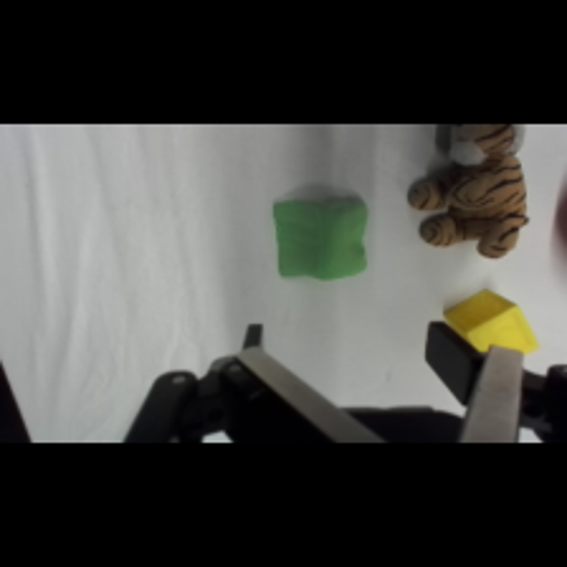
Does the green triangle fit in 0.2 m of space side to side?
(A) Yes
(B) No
(A)
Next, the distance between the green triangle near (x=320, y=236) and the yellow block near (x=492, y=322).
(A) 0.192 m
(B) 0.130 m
(A)
